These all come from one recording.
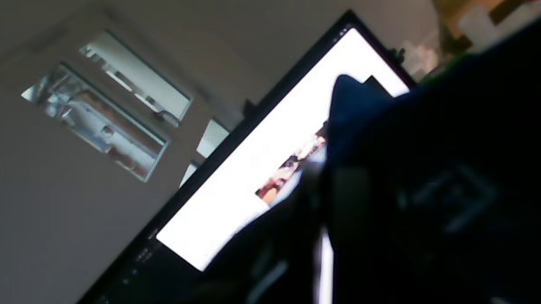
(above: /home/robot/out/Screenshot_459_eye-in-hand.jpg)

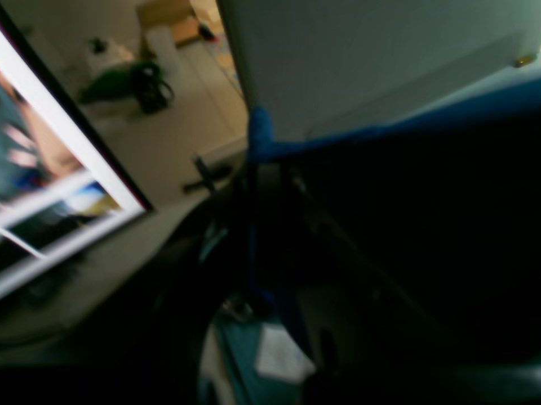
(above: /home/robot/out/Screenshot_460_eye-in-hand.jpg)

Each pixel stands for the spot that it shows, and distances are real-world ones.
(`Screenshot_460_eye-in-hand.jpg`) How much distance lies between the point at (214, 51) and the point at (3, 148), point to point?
1.02 m
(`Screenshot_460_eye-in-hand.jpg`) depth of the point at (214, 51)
1.18 m
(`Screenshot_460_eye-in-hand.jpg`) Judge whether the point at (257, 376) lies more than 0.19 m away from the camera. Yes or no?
Yes
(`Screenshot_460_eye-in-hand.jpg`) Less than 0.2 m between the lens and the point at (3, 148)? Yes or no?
No
